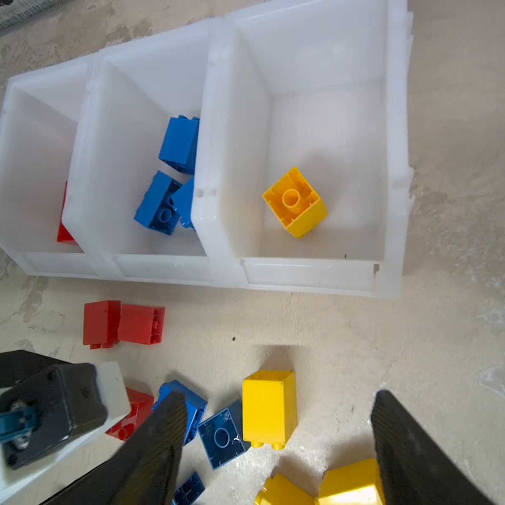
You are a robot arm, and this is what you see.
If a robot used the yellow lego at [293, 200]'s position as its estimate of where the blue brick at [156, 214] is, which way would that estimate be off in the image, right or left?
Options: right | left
right
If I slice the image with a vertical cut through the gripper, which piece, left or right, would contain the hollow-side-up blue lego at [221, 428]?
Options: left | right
left
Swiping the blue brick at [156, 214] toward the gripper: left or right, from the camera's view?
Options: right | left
right
